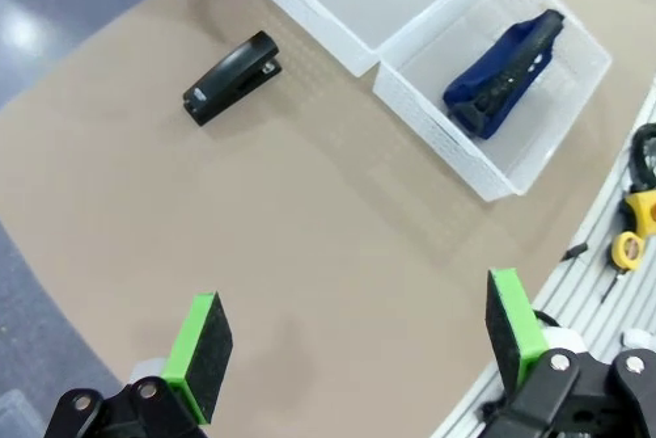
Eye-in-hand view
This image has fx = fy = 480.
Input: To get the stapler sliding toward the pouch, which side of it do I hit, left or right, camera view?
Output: left
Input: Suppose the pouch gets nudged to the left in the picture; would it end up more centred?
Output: yes
